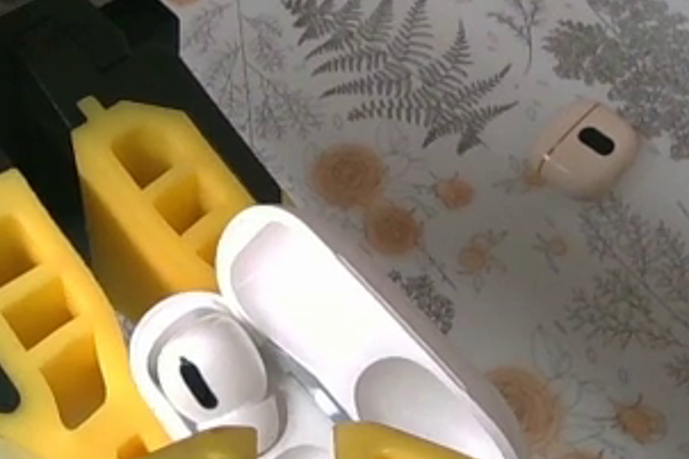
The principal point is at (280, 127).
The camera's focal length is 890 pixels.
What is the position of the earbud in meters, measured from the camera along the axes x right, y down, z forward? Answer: (-0.010, 0.035, 0.129)
